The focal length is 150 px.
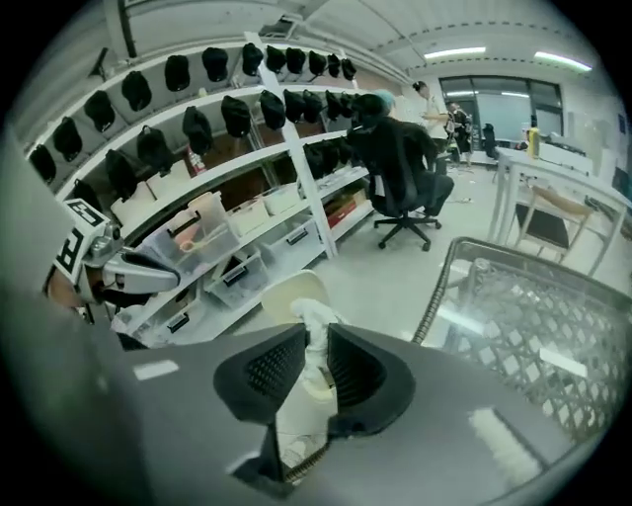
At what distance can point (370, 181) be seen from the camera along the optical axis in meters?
1.086

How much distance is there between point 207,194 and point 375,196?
1.107 meters

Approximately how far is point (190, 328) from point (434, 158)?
2.052m

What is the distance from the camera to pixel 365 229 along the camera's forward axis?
1585 millimetres

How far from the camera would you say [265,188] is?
1.427 m

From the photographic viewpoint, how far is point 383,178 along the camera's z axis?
2.997 ft

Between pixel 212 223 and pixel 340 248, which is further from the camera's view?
pixel 340 248

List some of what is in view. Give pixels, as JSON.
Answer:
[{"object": "trash", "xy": [314, 319]}]

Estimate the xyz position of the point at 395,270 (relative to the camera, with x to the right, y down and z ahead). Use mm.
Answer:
(577, 150, 1042)

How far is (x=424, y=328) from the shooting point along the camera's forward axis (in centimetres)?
16.1

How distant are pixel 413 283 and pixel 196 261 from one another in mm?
1310

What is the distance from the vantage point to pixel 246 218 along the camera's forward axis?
83.2 centimetres

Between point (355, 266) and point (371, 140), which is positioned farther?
point (355, 266)

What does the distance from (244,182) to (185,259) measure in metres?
0.986

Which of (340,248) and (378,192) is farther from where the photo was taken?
(340,248)

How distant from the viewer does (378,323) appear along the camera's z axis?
30.94 inches

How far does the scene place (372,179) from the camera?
1054 millimetres

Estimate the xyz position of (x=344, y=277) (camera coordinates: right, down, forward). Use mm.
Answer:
(200, 213, 1156)
